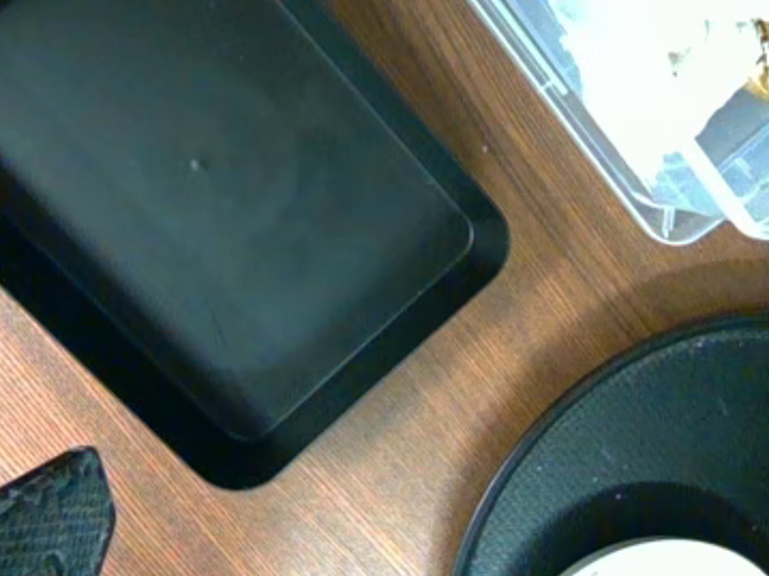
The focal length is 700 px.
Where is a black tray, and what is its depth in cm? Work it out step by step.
Position in the image: (88, 71)
Opposite edges: (5, 283), (318, 3)
Size in pixels = sqrt((318 - 5)^2 + (283 - 3)^2) = 420 px
True size ≈ 19.6 cm
Distance = focal length * true size / size in pixels = 700 * 19.6 / 420 = 32.7 cm
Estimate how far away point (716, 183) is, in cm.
29.0
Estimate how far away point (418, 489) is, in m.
0.379
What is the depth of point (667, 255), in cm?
39.4
